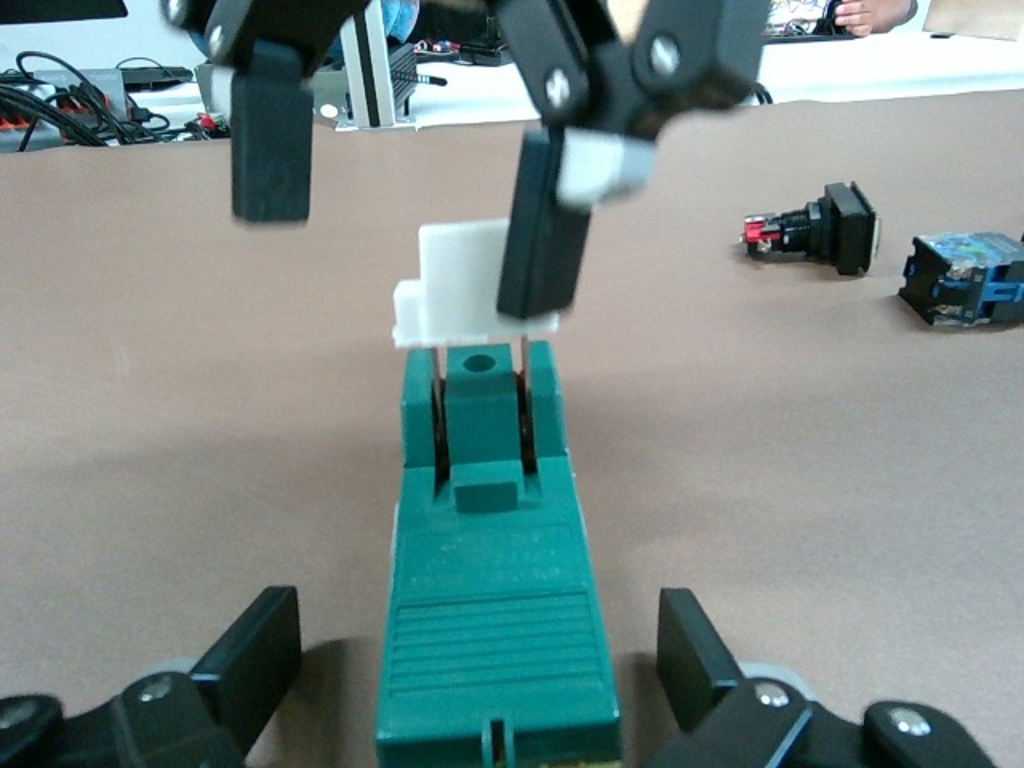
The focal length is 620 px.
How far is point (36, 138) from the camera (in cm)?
62.3
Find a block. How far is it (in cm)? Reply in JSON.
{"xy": [496, 608], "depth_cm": 12.3}
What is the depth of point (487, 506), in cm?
14.4
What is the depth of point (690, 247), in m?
0.354
